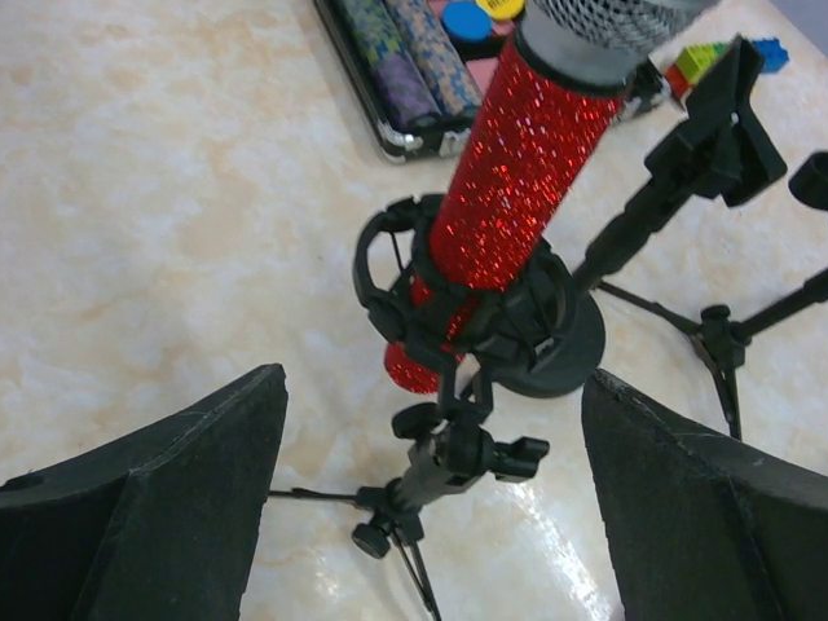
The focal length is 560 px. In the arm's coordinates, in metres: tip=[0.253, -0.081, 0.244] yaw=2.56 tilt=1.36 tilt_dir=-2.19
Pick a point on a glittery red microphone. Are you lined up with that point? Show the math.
Glittery red microphone: at (581, 42)
Going straight down, the gripper lands at: (370, 496)
Gap right in the picture ~ 0.029 m
Gap up in the picture ~ 0.072 m
Picture right, in the arm's axes = (cos(yaw), sin(yaw)) = (cos(2.56), sin(2.56)) = (-0.836, 0.549)
Picture up, in the arm's axes = (-sin(yaw), cos(yaw)) = (-0.549, -0.836)
Move = gap right * picture right + gap up * picture up = 0.029 * (-0.836, 0.549) + 0.072 * (-0.549, -0.836) = (-0.064, -0.044) m
New position = tip + move = (0.253, -0.081) + (-0.064, -0.044) = (0.189, -0.125) m
Distance to move = sqrt((-0.064)**2 + (-0.044)**2) = 0.078 m
Lined up (within 0.02 m)? 0.078 >= 0.02, so no
